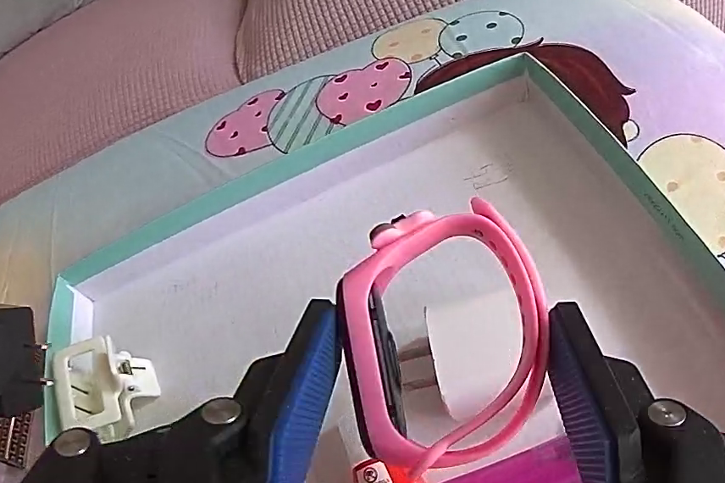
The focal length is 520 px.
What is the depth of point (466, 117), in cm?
27.0
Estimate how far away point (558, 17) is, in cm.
33.4
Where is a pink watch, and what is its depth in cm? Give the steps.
Pixel: (416, 234)
Edge pixels: (347, 358), (548, 312)
Span in pixels = sqrt((548 - 347)^2 + (358 - 312)^2) = 206 px
Real span: about 4.6 cm
Depth = focal length * real span / span in pixels = 520 * 4.6 / 206 = 11.6 cm
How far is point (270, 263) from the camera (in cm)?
24.5
